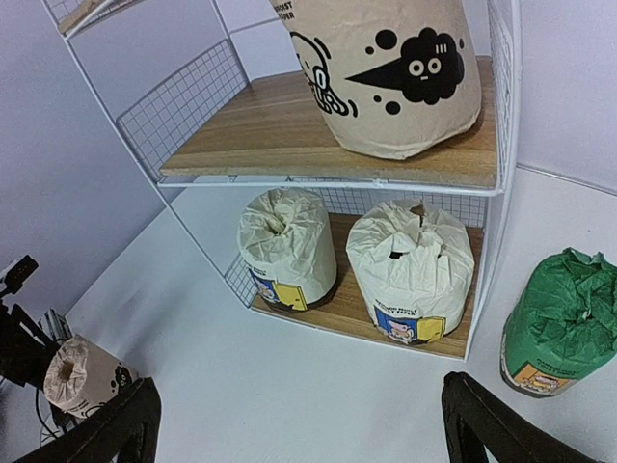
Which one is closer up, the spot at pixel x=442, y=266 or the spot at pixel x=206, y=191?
the spot at pixel x=442, y=266
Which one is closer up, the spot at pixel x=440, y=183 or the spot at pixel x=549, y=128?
the spot at pixel x=440, y=183
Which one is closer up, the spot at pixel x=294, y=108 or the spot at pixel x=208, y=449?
the spot at pixel x=294, y=108
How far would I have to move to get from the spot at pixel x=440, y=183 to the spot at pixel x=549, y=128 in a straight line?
17 inches
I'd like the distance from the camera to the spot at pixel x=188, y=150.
12 inches
